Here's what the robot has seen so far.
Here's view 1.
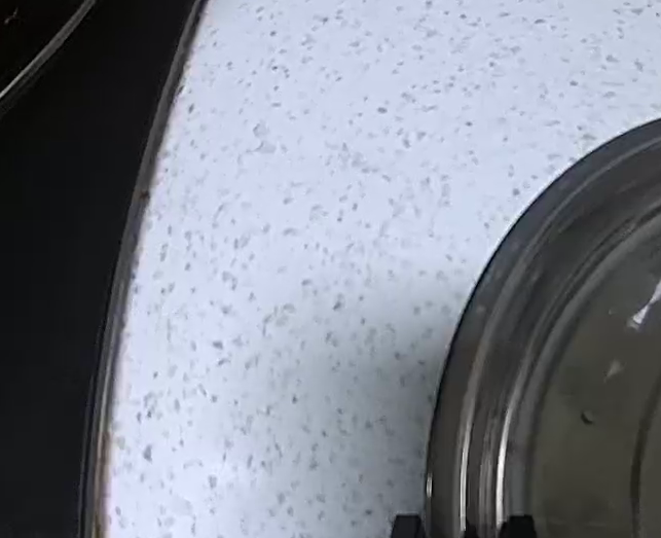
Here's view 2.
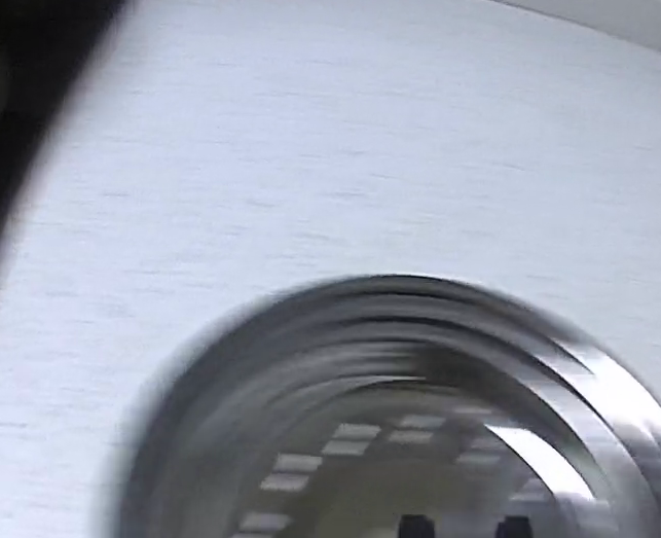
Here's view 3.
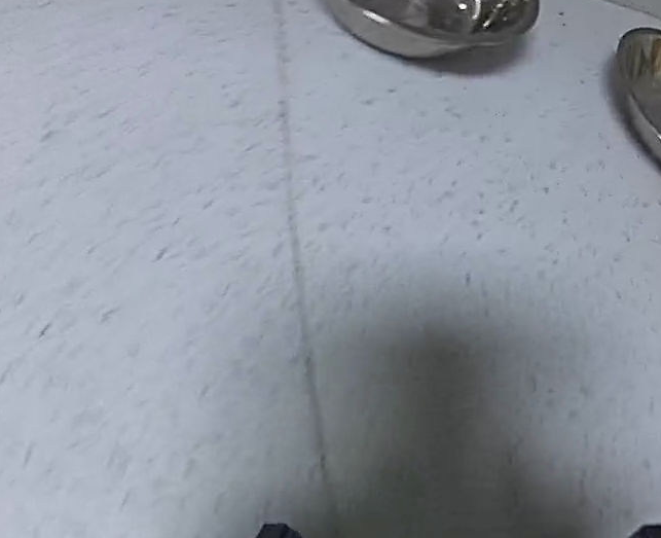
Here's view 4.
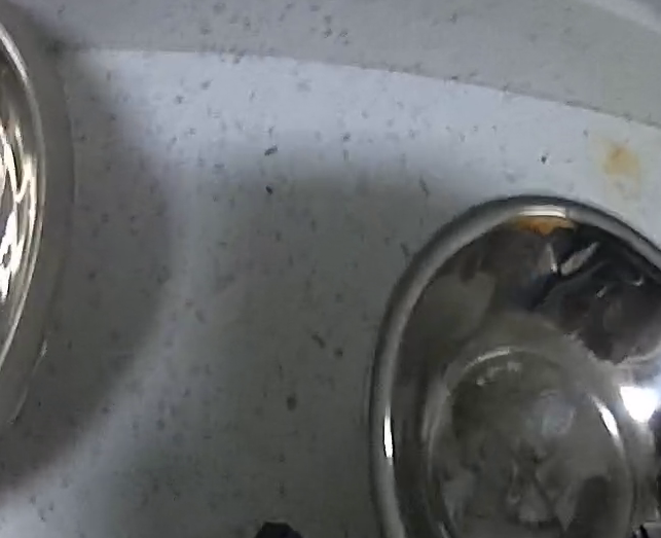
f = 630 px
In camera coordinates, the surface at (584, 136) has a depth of 21.5 centimeters.
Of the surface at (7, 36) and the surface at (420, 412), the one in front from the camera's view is the surface at (7, 36).
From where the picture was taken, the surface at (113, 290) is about 12.6 centimeters away.
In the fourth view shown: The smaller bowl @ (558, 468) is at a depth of 15.1 centimeters.
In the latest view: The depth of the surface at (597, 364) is 16.6 centimeters.
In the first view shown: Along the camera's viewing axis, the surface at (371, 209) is 16.3 centimeters out.
